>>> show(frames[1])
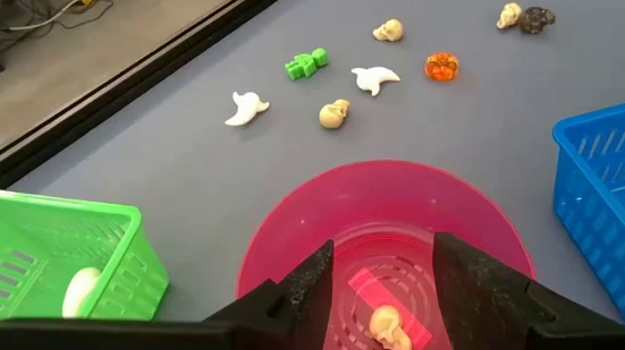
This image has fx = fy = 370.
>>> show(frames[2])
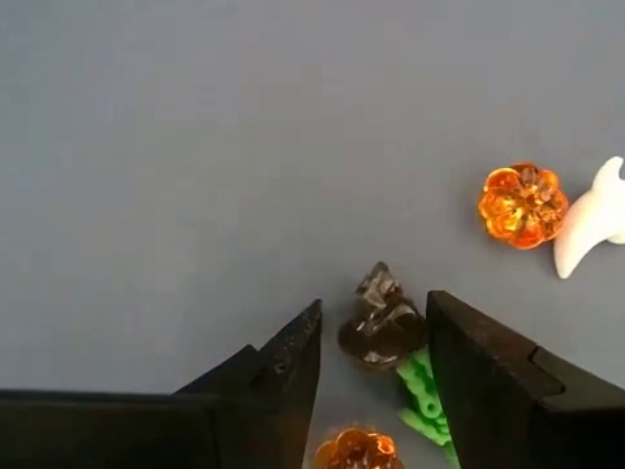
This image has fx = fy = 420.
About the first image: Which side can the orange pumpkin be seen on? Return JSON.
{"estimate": "right"}

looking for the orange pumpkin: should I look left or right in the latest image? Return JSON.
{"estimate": "right"}

